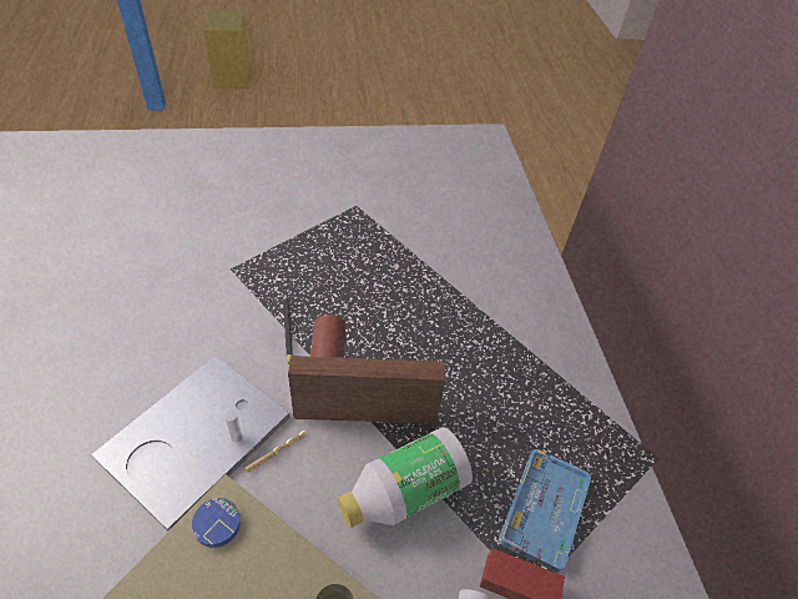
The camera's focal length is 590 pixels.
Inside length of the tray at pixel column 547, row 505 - 10 cm
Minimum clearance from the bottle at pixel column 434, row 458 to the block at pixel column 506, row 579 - 6 cm
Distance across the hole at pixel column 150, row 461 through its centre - 5 cm
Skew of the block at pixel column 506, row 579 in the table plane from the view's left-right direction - 20 deg
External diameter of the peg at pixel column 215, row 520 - 4 cm
